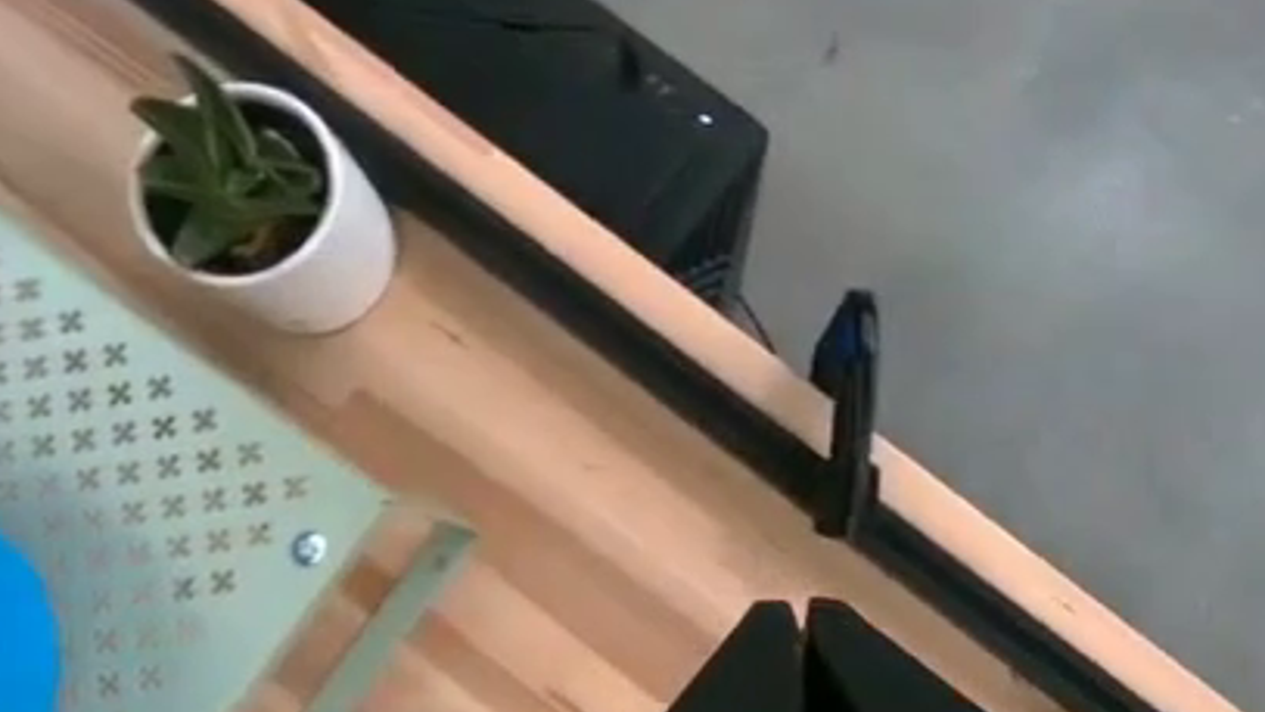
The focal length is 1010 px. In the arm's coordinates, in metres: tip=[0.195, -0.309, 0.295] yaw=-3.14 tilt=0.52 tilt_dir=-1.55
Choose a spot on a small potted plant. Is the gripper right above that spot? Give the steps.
Small potted plant: pixel (259, 200)
Spot straight below the gripper: (748, 639)
Gap right in the image ≈ -0.172 m
Gap up in the image ≈ 0.150 m
Image right, in the arm's axes = (cos(yaw), sin(yaw)) = (cos(-3.14), sin(-3.14)) = (-1.000, -0.002)
Image up, in the arm's axes = (-sin(yaw), cos(yaw)) = (0.002, -1.000)
Move = gap right × image right + gap up × image up = -0.172 × (-1.000, -0.002) + 0.150 × (0.002, -1.000) = (0.172, -0.150) m
New position = tip + move = (0.195, -0.309) + (0.172, -0.150) = (0.367, -0.459) m
Length of the move = √(0.172² + (-0.150)²) = 0.228 m
Lined up (within 0.02 m)? 0.228 ≥ 0.02, so no
